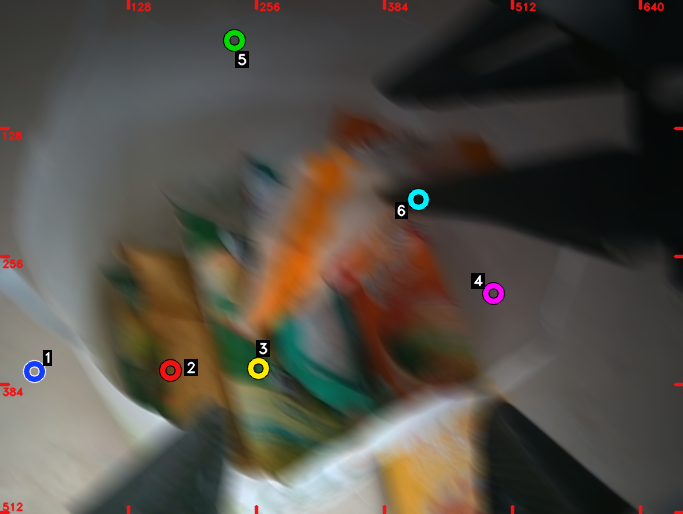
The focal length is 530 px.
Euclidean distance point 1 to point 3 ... 7.4 inches
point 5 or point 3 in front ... Point 5
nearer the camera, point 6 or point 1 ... Point 6
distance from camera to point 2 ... 12.4 inches
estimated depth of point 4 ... 10.8 inches
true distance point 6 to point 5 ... 5.0 inches
